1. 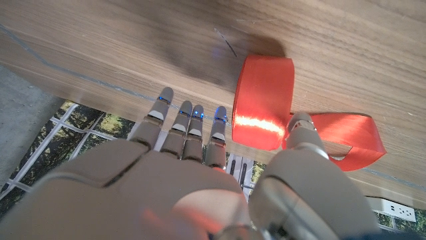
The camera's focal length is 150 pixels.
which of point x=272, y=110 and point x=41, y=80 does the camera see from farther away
Comparing how far point x=272, y=110 and point x=41, y=80 are from the camera, the farther is point x=41, y=80.
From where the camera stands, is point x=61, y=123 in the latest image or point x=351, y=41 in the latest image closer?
Of point x=61, y=123 in the latest image and point x=351, y=41 in the latest image, the shallower in depth is point x=351, y=41 in the latest image.
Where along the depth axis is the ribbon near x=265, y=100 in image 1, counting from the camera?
From the look of it, the ribbon near x=265, y=100 in image 1 is 12.1 centimeters from the camera.
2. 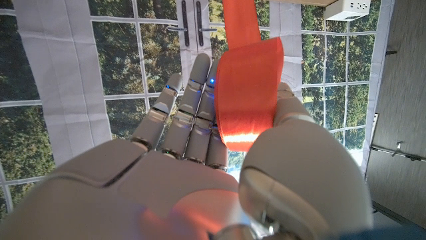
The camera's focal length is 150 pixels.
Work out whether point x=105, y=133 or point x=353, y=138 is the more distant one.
Between point x=353, y=138 and point x=105, y=133, the one that lies farther from the camera is point x=353, y=138.
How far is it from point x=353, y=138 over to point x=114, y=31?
A string stretched from point x=353, y=138 to point x=114, y=31 would measure 106.9 centimeters.
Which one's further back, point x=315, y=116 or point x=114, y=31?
Of the pair point x=315, y=116 and point x=114, y=31, the one farther out is point x=315, y=116.
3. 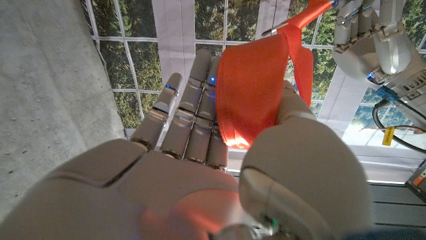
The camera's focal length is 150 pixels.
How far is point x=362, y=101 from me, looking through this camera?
The distance from the camera to point x=362, y=101 is 64.1 centimeters.
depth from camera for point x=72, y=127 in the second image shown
The distance between the camera and point x=72, y=127 in the second image shown comes out to 43.1 centimeters.
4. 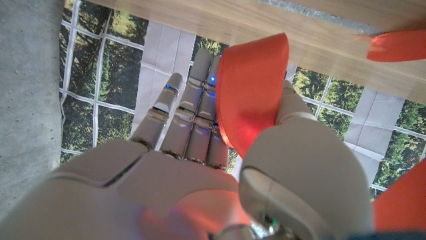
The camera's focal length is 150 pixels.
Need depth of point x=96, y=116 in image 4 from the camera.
Along the camera's viewing axis, point x=96, y=116 in image 4 is 51.9 centimeters out.
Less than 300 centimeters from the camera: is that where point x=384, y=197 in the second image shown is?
yes
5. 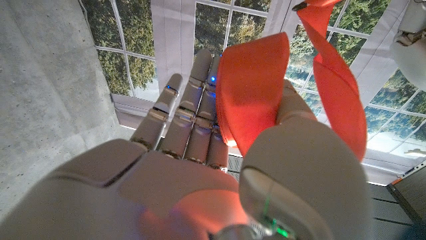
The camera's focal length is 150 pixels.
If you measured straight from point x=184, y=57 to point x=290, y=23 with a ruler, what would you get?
Taking depth into account, point x=184, y=57 and point x=290, y=23 are 38.2 centimeters apart.
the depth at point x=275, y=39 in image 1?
From where the picture was taken, point x=275, y=39 in image 1 is about 14.0 centimeters away.
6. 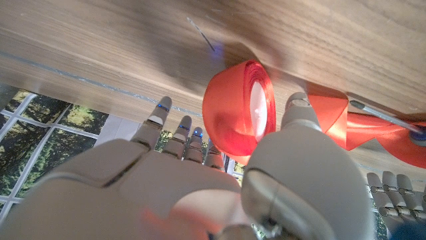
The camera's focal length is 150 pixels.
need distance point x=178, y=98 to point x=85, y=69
A string stretched from point x=178, y=98 to point x=85, y=69 would measure 15.7 centimeters.
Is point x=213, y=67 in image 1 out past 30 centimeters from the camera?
no
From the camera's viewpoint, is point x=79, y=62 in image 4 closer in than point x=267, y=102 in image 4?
no
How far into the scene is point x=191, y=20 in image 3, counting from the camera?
Along the camera's viewing axis, point x=191, y=20 in image 3 is 55.5 centimeters out.
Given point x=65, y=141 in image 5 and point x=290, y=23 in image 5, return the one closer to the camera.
Of point x=65, y=141 in image 5 and point x=290, y=23 in image 5, the shallower in depth is point x=290, y=23 in image 5.
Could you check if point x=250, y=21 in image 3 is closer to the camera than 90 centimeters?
yes
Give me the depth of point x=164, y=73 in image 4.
Point x=164, y=73 in image 4 has a depth from the camera of 49.1 centimeters.
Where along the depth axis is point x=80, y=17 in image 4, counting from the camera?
The range from the camera to point x=80, y=17 in image 4 is 47.6 centimeters.
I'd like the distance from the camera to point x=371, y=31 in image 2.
From the lens, point x=371, y=31 in image 2 is about 67.1 centimeters away.
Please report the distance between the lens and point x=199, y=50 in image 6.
Point x=199, y=50 in image 6 lies at roughly 15.5 centimeters from the camera.
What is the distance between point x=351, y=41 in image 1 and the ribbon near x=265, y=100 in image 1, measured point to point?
The direct distance between point x=351, y=41 in image 1 and the ribbon near x=265, y=100 in image 1 works out to 8.7 centimeters.
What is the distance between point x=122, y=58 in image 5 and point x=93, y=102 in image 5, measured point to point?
Measured point to point, point x=122, y=58 in image 5 and point x=93, y=102 in image 5 are 29.1 centimeters apart.
